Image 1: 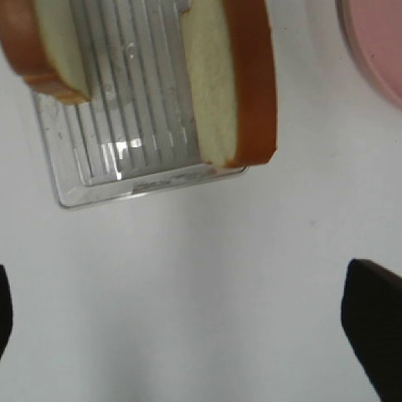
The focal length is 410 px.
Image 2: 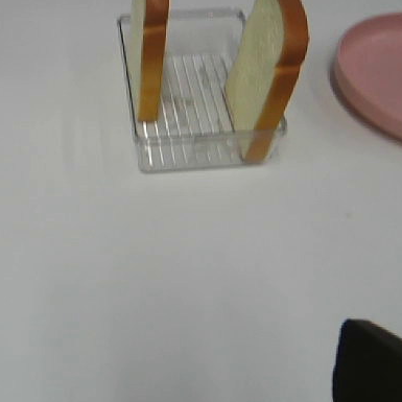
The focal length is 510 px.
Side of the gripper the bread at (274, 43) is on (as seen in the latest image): right
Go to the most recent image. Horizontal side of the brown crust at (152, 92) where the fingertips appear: left
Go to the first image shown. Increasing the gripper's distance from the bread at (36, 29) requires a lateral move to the right.
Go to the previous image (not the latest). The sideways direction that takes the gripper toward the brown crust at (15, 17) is left.
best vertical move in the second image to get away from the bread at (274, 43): down
